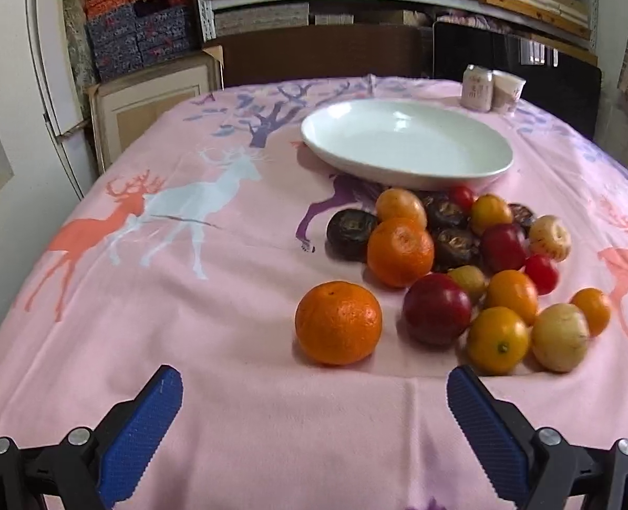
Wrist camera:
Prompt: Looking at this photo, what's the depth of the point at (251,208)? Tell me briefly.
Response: Somewhere near 11.5 inches.

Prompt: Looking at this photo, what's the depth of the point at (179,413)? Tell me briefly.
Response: Somewhere near 5.7 inches.

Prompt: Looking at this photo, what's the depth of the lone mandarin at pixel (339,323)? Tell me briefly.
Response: Somewhere near 6.0 inches.

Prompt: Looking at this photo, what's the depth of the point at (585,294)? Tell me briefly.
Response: Somewhere near 6.3 inches.

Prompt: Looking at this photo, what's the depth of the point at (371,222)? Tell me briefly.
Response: Somewhere near 9.3 inches.

